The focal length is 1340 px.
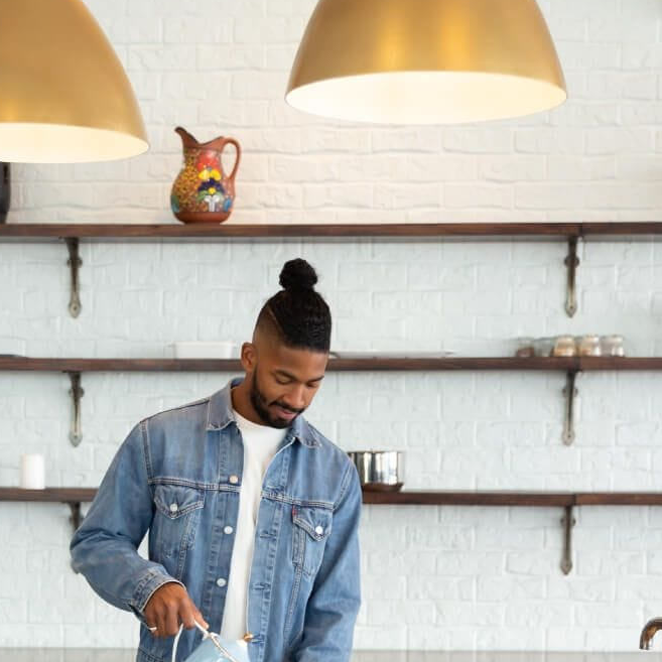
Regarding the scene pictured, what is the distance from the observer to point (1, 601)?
13.2ft

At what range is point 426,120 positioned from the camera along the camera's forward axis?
2133mm

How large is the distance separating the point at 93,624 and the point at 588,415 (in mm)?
1621

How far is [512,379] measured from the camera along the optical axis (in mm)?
4058

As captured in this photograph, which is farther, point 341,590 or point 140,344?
point 140,344

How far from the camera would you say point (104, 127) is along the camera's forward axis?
2147mm

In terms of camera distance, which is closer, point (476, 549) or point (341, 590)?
point (341, 590)

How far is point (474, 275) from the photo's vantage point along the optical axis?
407cm

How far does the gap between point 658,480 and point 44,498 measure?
1.82 metres

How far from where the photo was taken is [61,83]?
212 centimetres

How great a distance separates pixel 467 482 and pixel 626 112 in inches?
47.8

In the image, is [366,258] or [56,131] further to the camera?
[366,258]

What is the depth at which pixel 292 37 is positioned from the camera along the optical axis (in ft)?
13.5

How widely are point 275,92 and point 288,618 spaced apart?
210cm

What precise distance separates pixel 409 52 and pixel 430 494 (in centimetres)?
224

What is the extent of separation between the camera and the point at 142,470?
2492 millimetres

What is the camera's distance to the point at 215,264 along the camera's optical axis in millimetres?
4070

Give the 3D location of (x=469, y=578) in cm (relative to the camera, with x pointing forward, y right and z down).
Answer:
(404, 42, 75)

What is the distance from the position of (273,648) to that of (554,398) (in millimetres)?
1842

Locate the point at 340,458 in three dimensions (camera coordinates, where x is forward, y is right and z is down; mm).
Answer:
(2523, 17, 241)

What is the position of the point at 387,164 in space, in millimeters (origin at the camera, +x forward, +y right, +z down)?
(4110, 171, -504)
